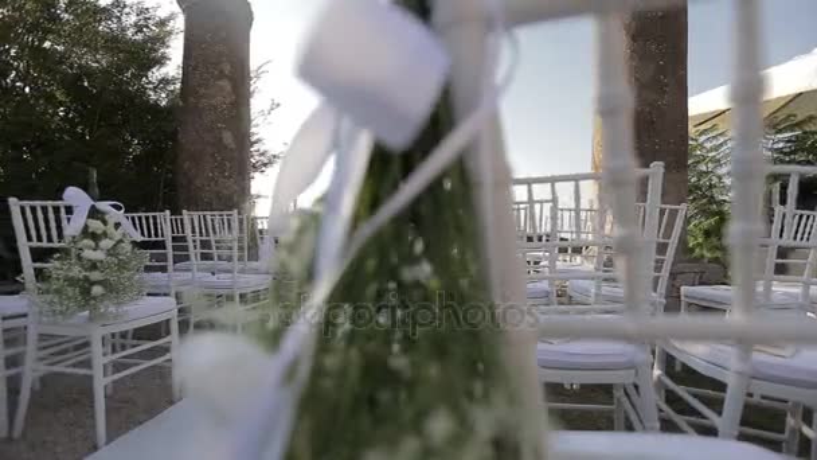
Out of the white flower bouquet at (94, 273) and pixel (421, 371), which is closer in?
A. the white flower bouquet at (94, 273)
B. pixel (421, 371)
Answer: B. pixel (421, 371)
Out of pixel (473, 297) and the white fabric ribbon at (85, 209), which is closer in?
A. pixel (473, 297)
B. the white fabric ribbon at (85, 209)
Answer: A. pixel (473, 297)
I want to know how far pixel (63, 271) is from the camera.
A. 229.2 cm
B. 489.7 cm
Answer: A. 229.2 cm
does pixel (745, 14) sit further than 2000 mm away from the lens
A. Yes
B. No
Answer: B. No
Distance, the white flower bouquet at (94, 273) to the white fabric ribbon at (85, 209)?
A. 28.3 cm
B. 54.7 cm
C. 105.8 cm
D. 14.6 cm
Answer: A. 28.3 cm
